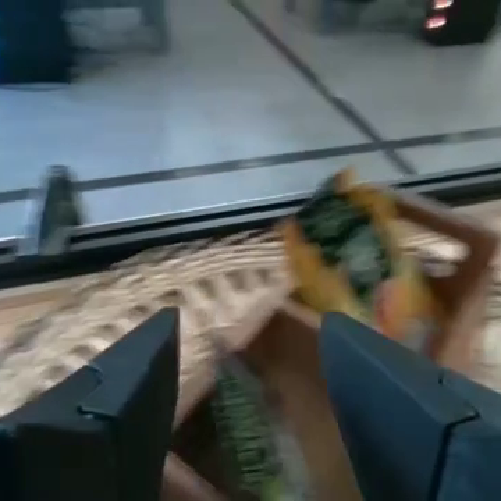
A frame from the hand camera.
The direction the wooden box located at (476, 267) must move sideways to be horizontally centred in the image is left.
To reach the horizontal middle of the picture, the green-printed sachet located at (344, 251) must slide left.
